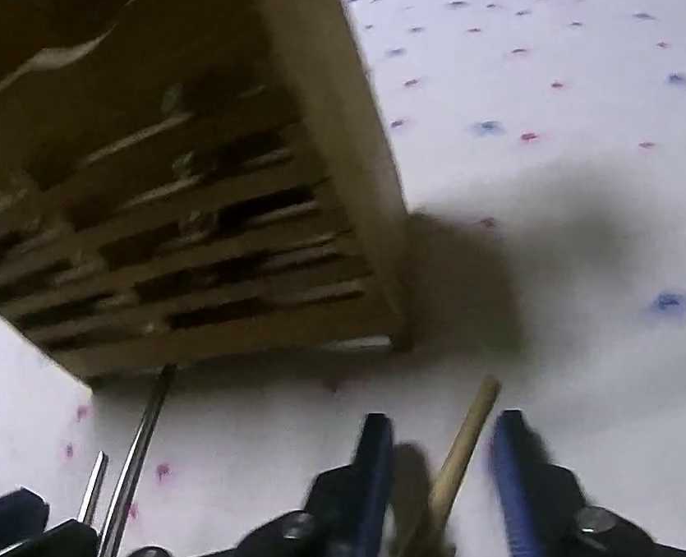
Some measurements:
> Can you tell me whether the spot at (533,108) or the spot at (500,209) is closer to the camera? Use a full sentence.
Looking at the spot at (533,108) and the spot at (500,209), what sits nearer the lens is the spot at (500,209).
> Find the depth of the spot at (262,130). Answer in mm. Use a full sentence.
The spot at (262,130) sits 95 millimetres from the camera.
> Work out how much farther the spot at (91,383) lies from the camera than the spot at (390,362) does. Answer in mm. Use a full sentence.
Taking the spot at (390,362) as the reference, the spot at (91,383) is farther away by 44 millimetres.
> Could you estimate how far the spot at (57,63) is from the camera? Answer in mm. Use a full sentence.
In camera coordinates, the spot at (57,63) has a depth of 82 millimetres.
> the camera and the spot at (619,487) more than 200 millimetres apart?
no
